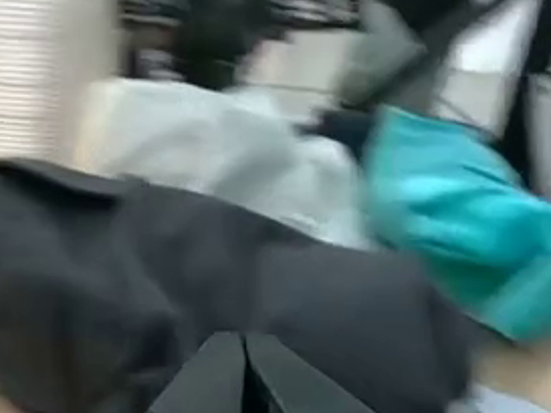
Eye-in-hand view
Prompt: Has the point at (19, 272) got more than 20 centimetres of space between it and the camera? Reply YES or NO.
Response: YES.

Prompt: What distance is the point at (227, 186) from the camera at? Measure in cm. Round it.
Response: 45 centimetres.

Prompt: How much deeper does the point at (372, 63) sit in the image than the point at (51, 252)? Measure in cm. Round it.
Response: 48 centimetres.

